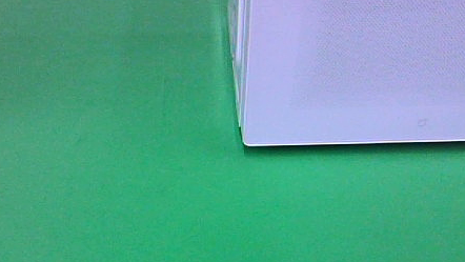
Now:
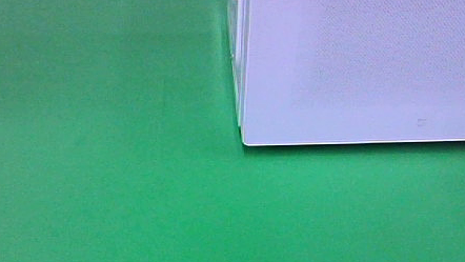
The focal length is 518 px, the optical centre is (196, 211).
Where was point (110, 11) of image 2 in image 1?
[111, 11]
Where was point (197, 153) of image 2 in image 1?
[197, 153]
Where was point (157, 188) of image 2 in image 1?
[157, 189]
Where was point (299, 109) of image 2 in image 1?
[299, 109]
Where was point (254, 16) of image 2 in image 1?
[254, 16]
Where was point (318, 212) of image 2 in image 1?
[318, 212]
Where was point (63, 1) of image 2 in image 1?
[63, 1]
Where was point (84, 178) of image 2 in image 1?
[84, 178]
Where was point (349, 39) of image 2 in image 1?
[350, 39]
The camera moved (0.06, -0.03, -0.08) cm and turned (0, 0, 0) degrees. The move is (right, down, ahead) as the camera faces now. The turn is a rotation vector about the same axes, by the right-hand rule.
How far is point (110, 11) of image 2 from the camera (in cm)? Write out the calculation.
In image 1: (111, 11)
Lens distortion: small
Without the rotation = (111, 11) rotated by (0, 0, 0) degrees = (111, 11)
Parallax in x = 111 - 110 = 1 px, too small to triangulate
Depth ~ 79.2 cm
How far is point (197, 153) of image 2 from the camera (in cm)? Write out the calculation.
In image 1: (197, 153)
Lens distortion: small
Without the rotation = (197, 153) rotated by (0, 0, 0) degrees = (197, 153)
Parallax in x = 197 - 197 = 0 px, too small to triangulate
Depth ~ 56.1 cm
